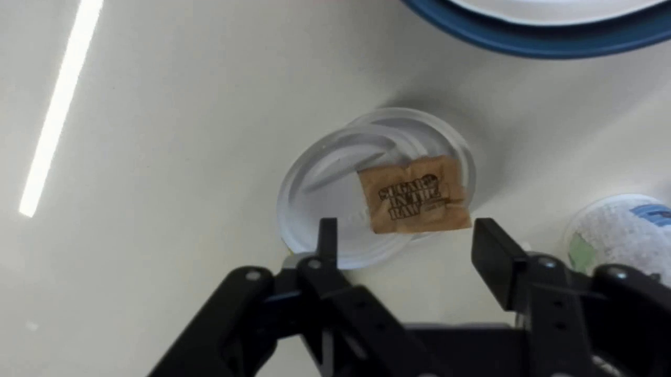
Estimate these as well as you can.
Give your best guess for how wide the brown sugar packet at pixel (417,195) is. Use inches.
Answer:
about 2 inches
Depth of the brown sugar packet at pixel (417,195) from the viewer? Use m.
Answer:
about 0.22 meters
